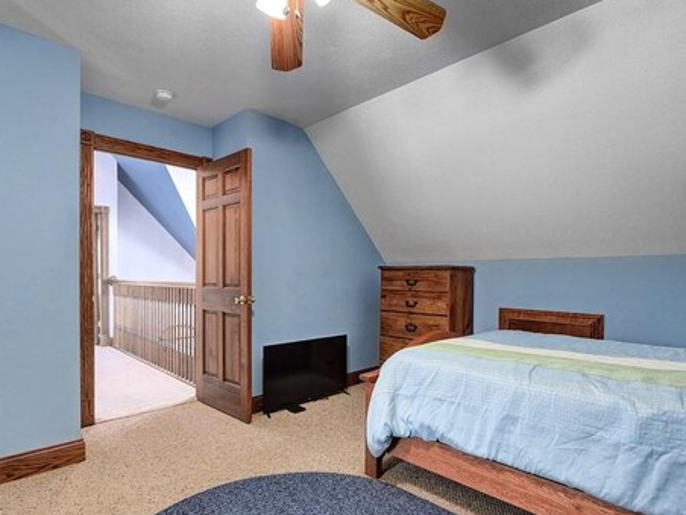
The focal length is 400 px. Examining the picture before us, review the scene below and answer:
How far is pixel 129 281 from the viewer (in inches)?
217

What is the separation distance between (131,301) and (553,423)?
533 cm

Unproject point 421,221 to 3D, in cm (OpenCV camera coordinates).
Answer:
(73, -33, 376)

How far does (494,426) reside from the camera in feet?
5.28

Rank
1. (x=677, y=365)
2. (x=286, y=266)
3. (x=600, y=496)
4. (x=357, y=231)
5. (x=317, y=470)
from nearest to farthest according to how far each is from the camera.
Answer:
(x=600, y=496)
(x=677, y=365)
(x=317, y=470)
(x=286, y=266)
(x=357, y=231)

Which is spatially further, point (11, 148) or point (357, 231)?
point (357, 231)

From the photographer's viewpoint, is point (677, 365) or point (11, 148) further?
point (11, 148)

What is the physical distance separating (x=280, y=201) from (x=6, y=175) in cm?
177

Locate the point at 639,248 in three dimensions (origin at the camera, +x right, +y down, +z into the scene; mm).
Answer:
(2151, -60, 2857)

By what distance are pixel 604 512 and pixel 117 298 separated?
604 centimetres

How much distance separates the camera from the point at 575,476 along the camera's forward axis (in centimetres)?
138

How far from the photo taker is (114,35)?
7.64 ft

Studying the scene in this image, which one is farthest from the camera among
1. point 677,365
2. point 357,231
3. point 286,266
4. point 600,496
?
point 357,231

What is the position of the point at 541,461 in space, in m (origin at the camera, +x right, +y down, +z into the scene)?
(0.76, 0.78, 1.47)

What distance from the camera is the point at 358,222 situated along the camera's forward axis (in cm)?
422

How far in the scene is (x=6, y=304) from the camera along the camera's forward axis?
2240mm

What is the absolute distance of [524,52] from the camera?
2.34 meters

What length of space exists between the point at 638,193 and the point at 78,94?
3.53 m

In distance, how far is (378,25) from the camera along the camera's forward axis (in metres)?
2.17

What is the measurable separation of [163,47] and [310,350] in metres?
2.44

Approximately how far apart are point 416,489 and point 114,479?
164 centimetres

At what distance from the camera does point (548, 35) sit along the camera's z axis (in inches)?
87.7
